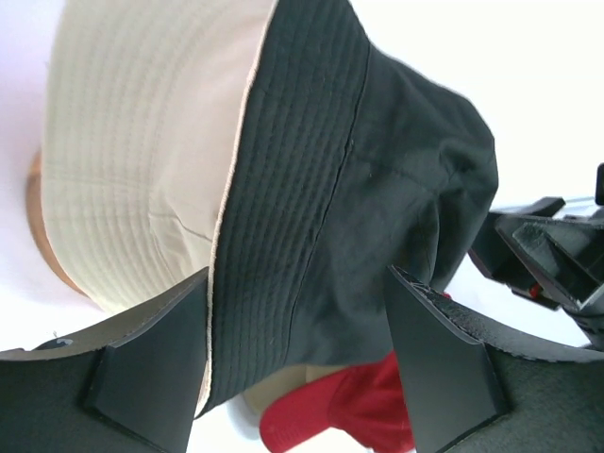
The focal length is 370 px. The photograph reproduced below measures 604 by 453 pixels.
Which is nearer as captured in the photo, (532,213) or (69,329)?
(69,329)

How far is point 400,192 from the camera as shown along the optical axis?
0.193m

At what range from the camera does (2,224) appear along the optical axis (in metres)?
0.223

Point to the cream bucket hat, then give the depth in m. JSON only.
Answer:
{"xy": [142, 142], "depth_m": 0.212}

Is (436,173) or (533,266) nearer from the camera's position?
(436,173)

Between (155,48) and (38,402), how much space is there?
0.197 m

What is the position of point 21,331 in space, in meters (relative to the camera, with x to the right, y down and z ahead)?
(-0.175, 0.061, 0.226)

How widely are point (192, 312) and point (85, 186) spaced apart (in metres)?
0.136

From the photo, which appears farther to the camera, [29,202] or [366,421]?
[366,421]

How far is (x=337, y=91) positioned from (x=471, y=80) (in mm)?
544

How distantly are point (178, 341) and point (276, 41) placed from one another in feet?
0.385

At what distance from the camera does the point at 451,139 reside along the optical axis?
0.188m

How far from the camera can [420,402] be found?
0.106m

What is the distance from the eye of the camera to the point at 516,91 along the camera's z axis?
0.630 metres

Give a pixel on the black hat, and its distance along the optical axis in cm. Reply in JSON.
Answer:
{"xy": [377, 189], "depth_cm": 18.7}

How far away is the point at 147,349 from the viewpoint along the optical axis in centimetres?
8.5

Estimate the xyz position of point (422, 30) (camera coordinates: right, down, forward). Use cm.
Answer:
(16.9, -28.8, 52.4)

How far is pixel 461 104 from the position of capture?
196 millimetres

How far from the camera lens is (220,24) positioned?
0.203 m
